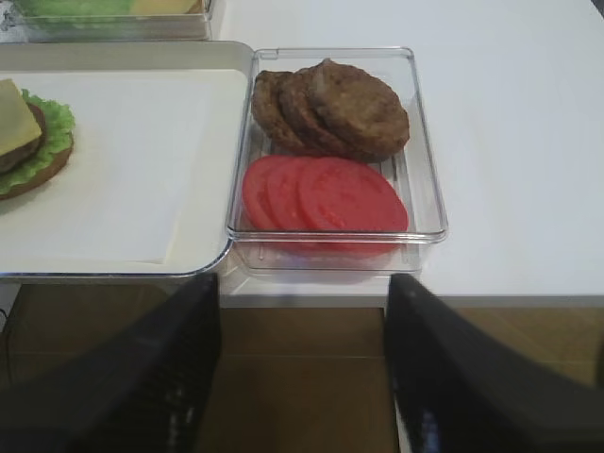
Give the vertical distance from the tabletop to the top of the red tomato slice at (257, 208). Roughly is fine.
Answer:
4 cm
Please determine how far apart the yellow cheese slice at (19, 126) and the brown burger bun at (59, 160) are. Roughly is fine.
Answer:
4 cm
